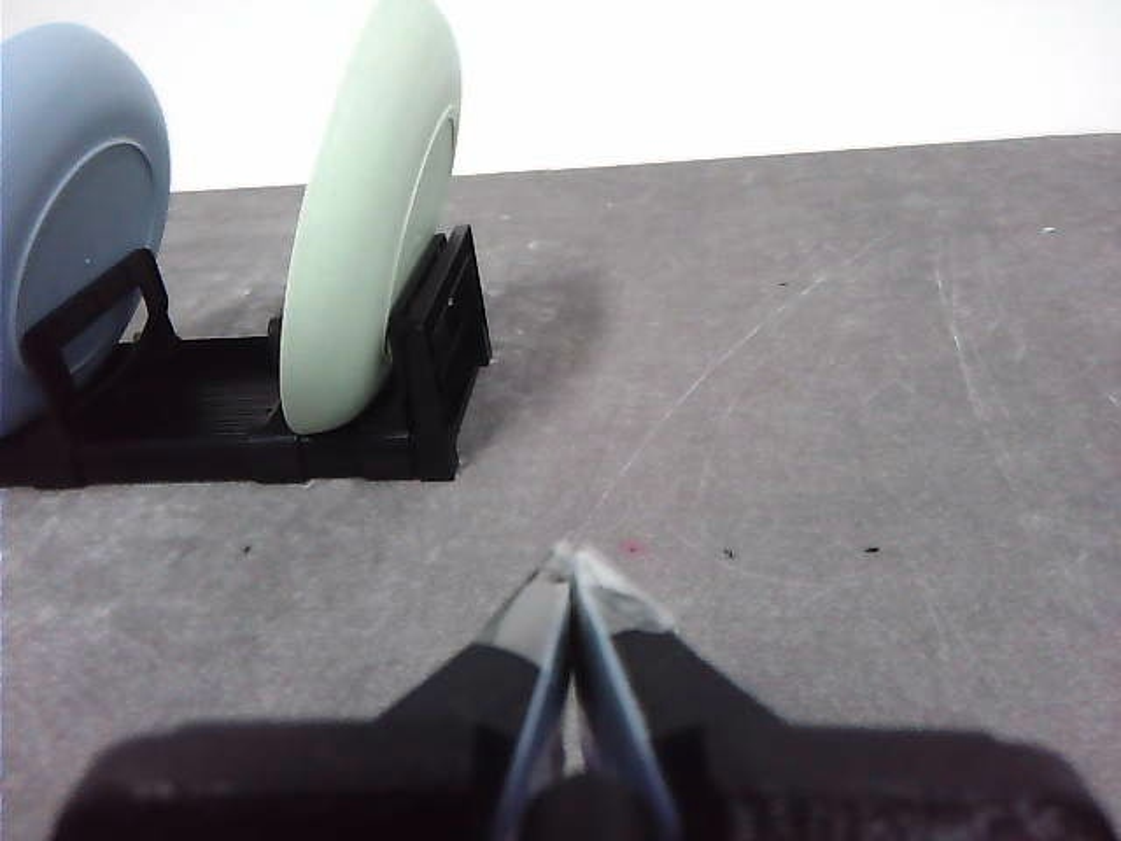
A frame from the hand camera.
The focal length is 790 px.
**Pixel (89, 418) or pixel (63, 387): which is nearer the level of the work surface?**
pixel (89, 418)

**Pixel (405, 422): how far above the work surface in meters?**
0.025

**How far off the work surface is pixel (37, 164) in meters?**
0.144

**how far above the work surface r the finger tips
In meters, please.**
0.119

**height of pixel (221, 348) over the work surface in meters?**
0.016

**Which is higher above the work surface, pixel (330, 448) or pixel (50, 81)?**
pixel (50, 81)

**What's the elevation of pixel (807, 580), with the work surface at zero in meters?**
0.000

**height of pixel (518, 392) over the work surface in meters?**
0.000

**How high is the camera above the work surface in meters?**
0.214

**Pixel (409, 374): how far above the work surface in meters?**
0.054

